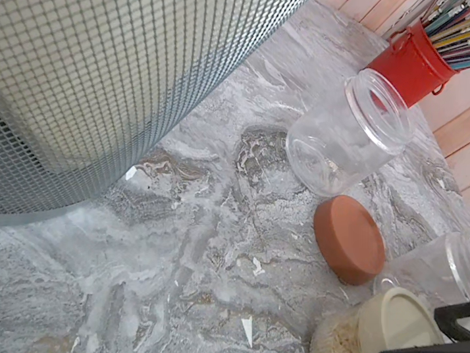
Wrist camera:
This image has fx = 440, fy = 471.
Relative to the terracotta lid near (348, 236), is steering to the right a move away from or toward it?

Toward.

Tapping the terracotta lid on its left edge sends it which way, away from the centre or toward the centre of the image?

Away from the centre.

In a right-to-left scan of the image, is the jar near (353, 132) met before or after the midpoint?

Before.

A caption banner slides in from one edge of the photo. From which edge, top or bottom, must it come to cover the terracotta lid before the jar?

Bottom.

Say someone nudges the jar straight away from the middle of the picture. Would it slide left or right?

Right.

